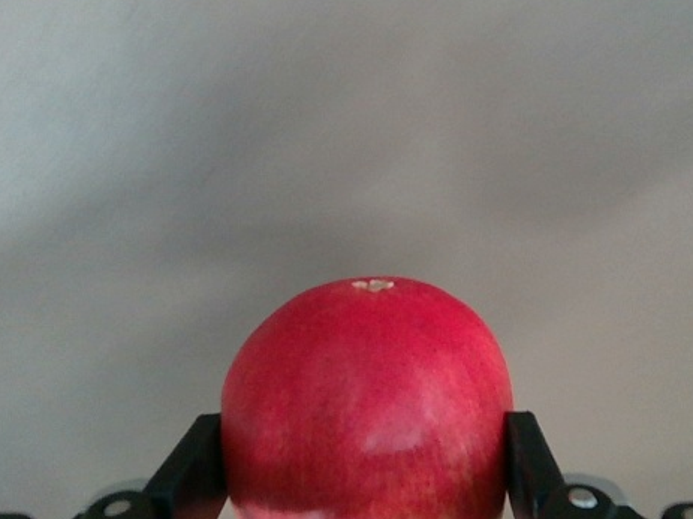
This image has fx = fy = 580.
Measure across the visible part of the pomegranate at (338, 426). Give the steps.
Real span ≈ 6.6 cm
Endpoints: (222, 426), (503, 426)
Span in the image = 503 - 222 = 281 px
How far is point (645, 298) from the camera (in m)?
0.285
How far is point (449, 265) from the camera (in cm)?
27.8
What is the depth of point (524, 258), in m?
0.275
